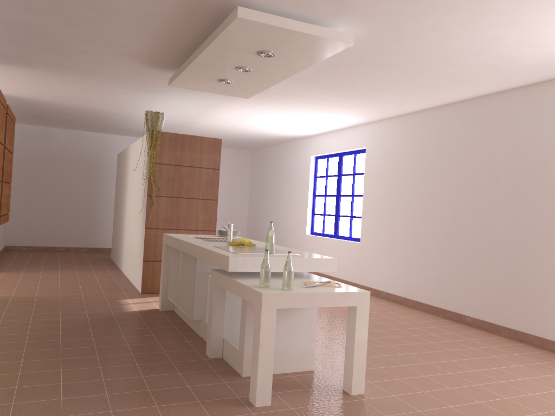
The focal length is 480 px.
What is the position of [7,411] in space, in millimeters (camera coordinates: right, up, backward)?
(-1386, -1047, -2466)

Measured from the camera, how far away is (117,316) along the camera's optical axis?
182 inches

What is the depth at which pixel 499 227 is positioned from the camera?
4928mm

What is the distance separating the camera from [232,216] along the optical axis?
11301 mm

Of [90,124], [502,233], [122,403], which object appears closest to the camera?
[122,403]

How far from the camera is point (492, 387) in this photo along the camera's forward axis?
3297mm

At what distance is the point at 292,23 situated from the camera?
129 inches

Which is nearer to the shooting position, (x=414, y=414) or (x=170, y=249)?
(x=414, y=414)

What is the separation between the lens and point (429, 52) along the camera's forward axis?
396cm

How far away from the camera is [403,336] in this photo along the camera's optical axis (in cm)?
454

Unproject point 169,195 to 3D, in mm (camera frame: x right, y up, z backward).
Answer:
(-1344, 152, -5974)

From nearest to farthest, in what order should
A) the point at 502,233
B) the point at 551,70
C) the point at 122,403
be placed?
the point at 122,403
the point at 551,70
the point at 502,233

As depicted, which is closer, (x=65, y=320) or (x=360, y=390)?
(x=360, y=390)

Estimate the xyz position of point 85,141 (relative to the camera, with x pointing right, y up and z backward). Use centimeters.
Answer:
(-397, 138, -993)

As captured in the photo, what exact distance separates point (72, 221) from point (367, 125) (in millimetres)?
6348

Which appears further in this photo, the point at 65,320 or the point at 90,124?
the point at 90,124

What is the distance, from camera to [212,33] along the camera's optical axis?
3632 mm

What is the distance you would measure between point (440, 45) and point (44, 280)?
5.55 metres

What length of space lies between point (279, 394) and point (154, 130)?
12.7 feet

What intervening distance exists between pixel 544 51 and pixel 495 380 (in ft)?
8.36

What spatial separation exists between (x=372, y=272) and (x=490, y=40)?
3909 mm

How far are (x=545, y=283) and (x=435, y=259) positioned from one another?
143cm

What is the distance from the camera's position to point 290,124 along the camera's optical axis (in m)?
7.64
